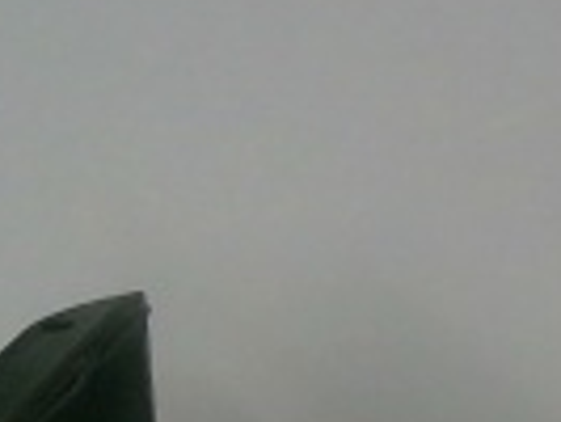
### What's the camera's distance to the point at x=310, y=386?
about 15.5 cm

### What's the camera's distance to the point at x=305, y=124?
about 20.6 cm

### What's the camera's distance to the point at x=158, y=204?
about 19.0 cm

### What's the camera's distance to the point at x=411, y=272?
about 17.3 cm

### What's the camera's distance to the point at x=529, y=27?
about 23.1 cm

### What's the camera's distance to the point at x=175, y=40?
about 23.1 cm

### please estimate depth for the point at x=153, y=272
about 17.7 cm

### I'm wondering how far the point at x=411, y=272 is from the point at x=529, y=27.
about 8.9 cm

